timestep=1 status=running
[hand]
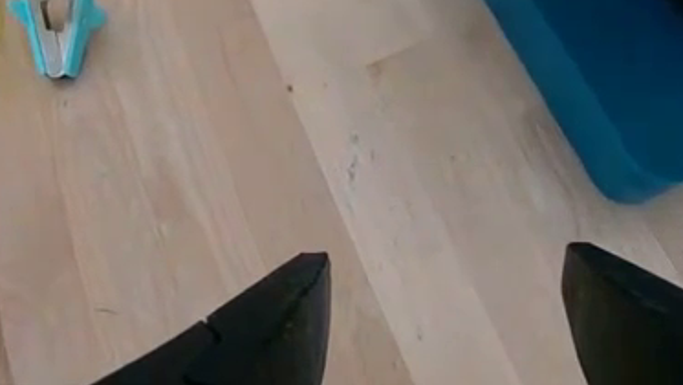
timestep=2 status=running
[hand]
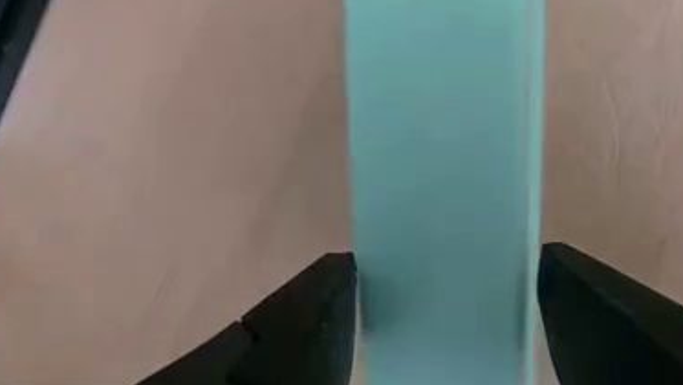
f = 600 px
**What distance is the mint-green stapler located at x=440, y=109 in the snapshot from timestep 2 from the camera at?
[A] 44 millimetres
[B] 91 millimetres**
B

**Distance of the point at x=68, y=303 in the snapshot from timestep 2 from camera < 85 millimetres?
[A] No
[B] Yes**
A

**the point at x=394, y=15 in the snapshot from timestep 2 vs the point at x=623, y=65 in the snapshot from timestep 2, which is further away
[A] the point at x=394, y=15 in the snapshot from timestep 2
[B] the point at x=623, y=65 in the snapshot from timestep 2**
B

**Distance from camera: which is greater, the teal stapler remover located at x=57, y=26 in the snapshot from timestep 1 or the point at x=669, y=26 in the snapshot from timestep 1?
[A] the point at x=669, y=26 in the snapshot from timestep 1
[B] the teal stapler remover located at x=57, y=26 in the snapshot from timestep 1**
B

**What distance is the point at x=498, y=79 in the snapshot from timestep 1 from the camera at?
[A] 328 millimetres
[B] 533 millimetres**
A

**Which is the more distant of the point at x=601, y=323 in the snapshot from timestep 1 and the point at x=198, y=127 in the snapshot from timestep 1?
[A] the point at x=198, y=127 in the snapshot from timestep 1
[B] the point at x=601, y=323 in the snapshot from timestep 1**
A

